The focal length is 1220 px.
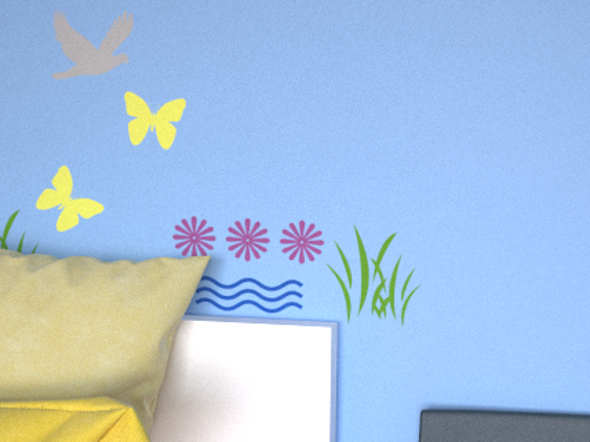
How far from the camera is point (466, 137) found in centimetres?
204

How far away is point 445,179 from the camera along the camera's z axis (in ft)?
6.74

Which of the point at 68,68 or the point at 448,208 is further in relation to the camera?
the point at 68,68

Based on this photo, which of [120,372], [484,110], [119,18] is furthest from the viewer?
[119,18]

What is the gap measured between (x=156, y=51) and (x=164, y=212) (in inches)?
10.9

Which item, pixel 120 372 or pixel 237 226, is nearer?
pixel 120 372

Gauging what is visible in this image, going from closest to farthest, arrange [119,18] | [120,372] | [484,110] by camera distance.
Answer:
[120,372] < [484,110] < [119,18]

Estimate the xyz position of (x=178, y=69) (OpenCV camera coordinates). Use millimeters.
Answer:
(-197, -258, 2150)

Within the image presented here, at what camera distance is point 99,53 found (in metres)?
2.18

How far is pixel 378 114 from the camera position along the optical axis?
2074 millimetres

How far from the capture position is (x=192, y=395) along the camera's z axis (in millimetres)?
2104

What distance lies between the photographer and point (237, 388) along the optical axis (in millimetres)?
2083

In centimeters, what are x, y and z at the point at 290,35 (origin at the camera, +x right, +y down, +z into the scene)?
(-1, -31, 210)

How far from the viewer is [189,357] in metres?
2.10

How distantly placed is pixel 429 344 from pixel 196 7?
27.5 inches

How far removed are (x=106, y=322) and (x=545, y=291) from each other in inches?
28.4

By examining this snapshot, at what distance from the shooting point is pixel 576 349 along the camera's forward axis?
203 centimetres

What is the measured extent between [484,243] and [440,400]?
28 centimetres

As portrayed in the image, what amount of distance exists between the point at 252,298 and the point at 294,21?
0.48m

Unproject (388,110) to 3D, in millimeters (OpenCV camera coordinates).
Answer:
(157, -184, 2070)

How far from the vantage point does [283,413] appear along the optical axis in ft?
6.79

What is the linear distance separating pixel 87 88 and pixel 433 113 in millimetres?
608

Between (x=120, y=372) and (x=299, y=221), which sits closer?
(x=120, y=372)
